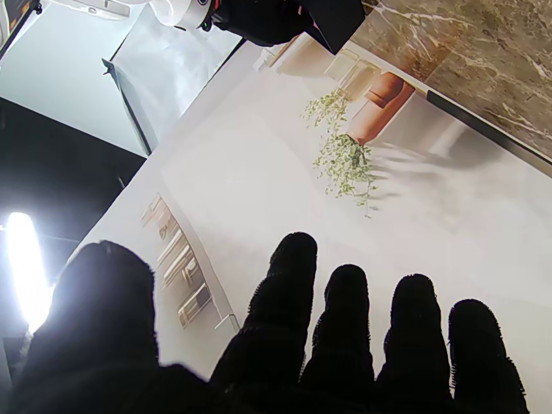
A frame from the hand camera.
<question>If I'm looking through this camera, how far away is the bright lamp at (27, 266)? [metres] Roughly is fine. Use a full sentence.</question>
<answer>Seen from the camera, the bright lamp at (27, 266) lies at a depth of 2.2 m.</answer>
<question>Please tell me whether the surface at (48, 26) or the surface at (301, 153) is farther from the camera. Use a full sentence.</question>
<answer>Of the surface at (48, 26) and the surface at (301, 153), the one with the larger depth is the surface at (48, 26).</answer>
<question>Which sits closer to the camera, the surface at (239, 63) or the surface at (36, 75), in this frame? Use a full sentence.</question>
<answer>Comparing the surface at (239, 63) with the surface at (36, 75), the nearer to the camera is the surface at (239, 63).</answer>
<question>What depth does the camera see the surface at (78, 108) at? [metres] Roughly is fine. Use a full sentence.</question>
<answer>From the look of it, the surface at (78, 108) is 3.0 m from the camera.</answer>
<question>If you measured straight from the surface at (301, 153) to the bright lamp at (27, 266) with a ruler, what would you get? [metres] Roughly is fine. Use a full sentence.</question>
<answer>The distance separating the surface at (301, 153) and the bright lamp at (27, 266) is roughly 2.0 m.</answer>
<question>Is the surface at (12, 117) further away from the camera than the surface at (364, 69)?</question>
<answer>yep</answer>
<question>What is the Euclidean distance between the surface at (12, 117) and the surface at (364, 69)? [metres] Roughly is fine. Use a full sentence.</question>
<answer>Measured in 3D, the distance from the surface at (12, 117) to the surface at (364, 69) is 3.1 m.</answer>
